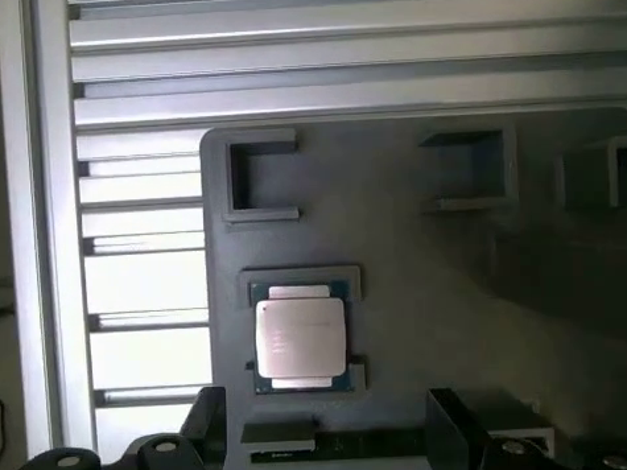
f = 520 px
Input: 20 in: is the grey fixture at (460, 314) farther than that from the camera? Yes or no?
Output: no
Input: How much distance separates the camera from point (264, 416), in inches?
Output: approx. 10.0 in
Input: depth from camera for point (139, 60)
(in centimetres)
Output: approx. 25.8 cm
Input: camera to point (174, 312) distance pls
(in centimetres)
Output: approx. 26.2 cm
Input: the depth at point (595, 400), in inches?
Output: approx. 10.4 in
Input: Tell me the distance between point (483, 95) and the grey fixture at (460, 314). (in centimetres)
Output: approx. 11.0 cm
